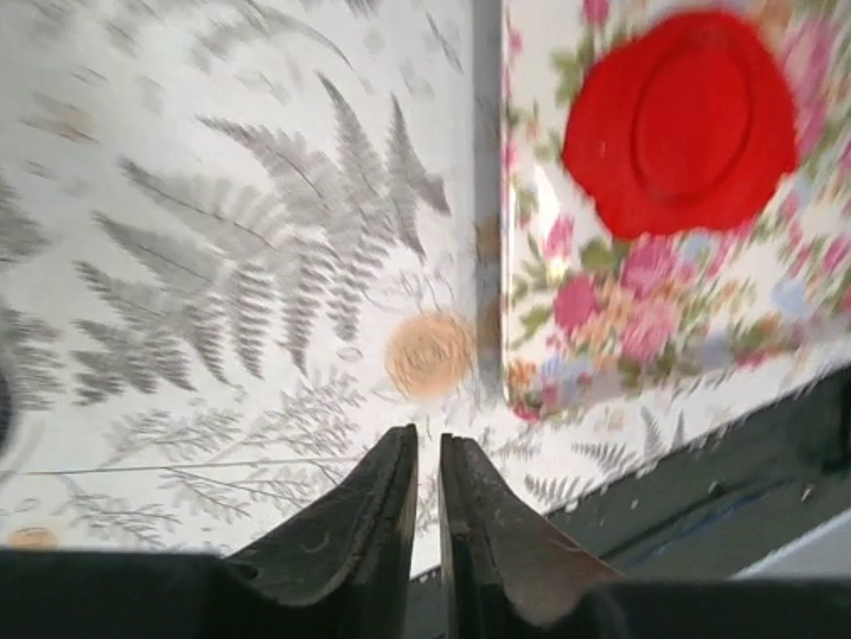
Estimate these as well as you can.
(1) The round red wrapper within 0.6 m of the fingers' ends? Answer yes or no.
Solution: yes
